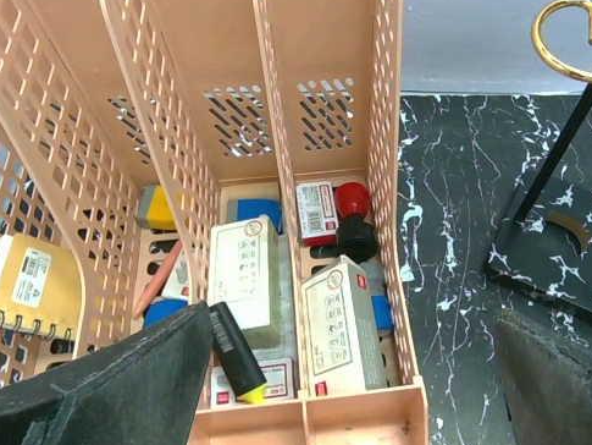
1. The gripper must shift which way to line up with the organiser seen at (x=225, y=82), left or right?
Left
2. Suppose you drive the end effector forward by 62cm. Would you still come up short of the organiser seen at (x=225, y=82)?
No
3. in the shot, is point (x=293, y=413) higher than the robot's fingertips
No
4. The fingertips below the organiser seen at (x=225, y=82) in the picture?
Yes
